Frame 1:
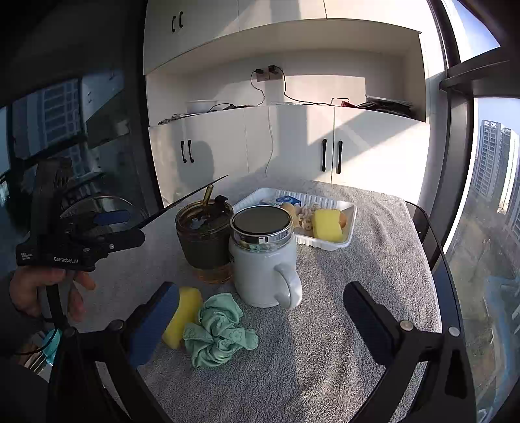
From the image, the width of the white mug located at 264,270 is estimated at 7.9 centimeters.
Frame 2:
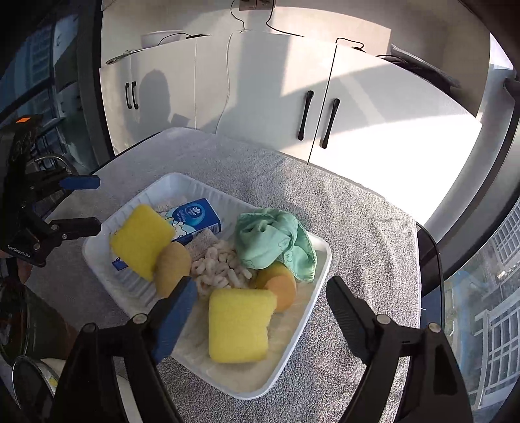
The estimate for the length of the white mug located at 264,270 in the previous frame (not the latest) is 14.1 centimeters.
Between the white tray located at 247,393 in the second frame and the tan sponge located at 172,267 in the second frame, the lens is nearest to the white tray.
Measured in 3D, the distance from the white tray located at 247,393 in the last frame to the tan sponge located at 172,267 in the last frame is 13.5 centimeters.
